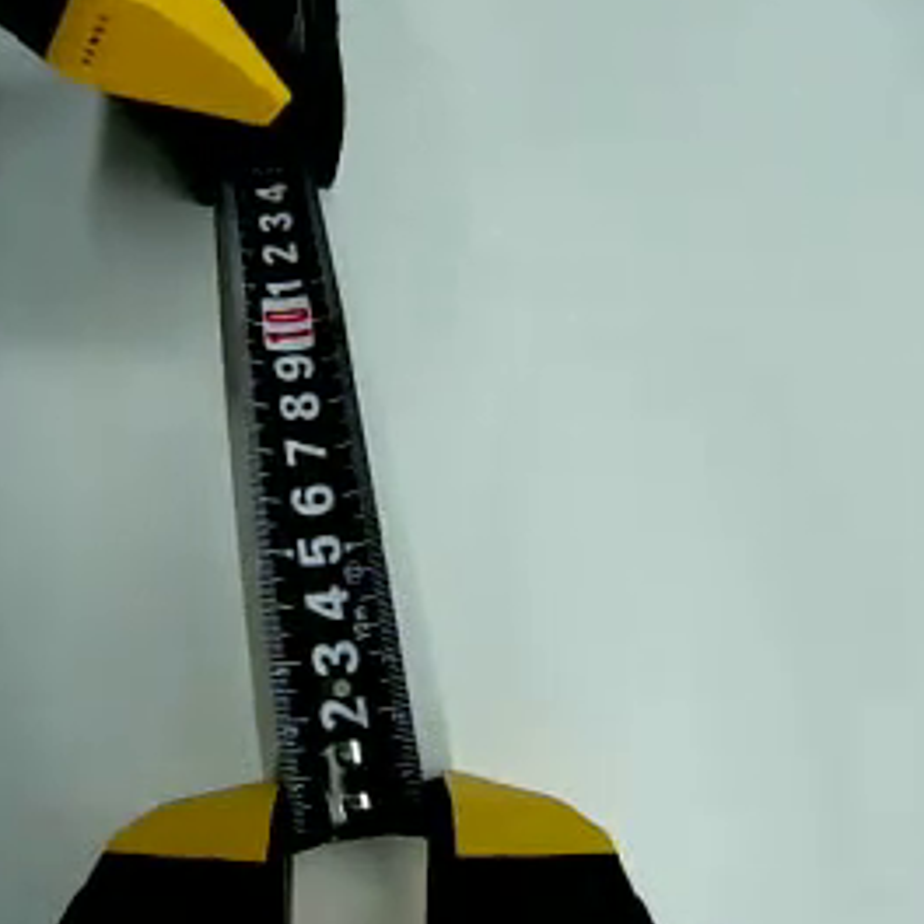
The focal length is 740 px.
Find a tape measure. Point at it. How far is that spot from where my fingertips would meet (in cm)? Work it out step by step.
Where the fingertips would meet: pixel (382, 747), depth ≈ 12.5 cm
Tape measure: pixel (348, 775), depth ≈ 10.6 cm
Forward = object depth − fingertip depth = 10.6 − 12.5 = -1.9 cm
Right of the fingertips ≈ -0.6 cm
Down from the fingertips ≈ -0.4 cm
Total distance = √(forward² + right² + down²) = √((-1.9)² + (-0.6)² + (-0.4)²) = 2.0 cm
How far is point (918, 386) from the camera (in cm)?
15.8
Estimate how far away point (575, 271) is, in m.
0.17
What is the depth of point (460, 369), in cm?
16.4
